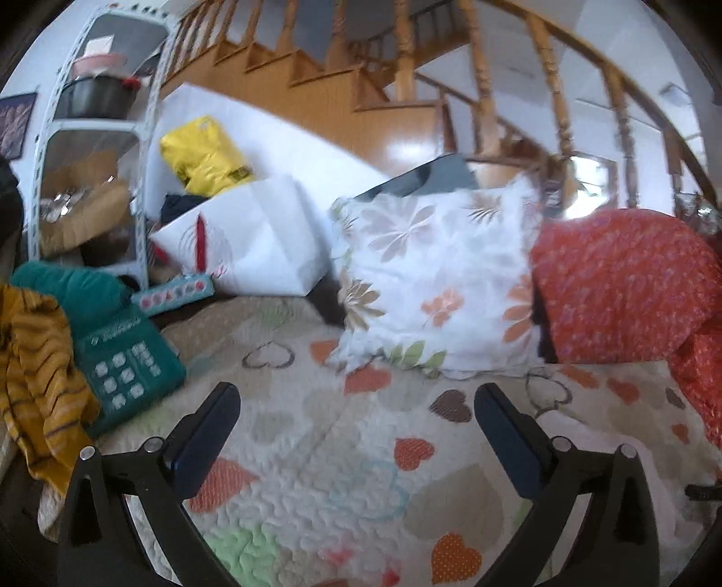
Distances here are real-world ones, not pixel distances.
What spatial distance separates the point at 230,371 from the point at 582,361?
0.782 metres

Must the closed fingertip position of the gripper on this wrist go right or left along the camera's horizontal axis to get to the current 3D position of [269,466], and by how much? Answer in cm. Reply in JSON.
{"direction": "left", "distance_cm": 10.9}

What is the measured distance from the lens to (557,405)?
0.364 meters

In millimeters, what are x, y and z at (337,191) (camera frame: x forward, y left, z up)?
(782, 59, 331)

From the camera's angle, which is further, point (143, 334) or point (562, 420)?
point (143, 334)

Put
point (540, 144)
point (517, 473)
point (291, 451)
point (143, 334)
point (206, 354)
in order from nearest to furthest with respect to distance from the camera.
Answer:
point (517, 473)
point (291, 451)
point (143, 334)
point (206, 354)
point (540, 144)

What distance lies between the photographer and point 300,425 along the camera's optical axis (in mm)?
367

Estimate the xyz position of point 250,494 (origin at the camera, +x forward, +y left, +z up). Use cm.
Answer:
(24.1, 12.0, -21.6)

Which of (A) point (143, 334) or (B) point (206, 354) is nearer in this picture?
(A) point (143, 334)

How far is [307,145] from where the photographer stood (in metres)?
0.779

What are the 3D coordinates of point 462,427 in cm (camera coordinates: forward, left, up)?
(36.4, -15.7, -18.7)

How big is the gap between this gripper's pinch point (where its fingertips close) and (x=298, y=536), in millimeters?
218

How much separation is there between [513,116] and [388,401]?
7.991ft

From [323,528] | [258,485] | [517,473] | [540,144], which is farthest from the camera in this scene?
[540,144]

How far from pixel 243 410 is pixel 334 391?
156mm

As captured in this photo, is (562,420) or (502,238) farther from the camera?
(502,238)

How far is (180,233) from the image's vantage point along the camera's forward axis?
0.553 m

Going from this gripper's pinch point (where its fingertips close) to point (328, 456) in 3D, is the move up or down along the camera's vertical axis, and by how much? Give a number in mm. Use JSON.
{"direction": "down", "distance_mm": 166}

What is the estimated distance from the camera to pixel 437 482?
276mm

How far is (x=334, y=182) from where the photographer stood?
30.63 inches

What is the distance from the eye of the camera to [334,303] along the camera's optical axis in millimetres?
733

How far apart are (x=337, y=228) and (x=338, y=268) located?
0.331ft

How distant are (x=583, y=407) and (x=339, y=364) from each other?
471 mm

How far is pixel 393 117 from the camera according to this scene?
659 millimetres

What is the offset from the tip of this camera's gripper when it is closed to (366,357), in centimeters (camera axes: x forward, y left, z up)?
(40.7, -1.8, -7.3)

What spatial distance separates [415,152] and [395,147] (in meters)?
0.060

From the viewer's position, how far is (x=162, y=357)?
0.398 metres
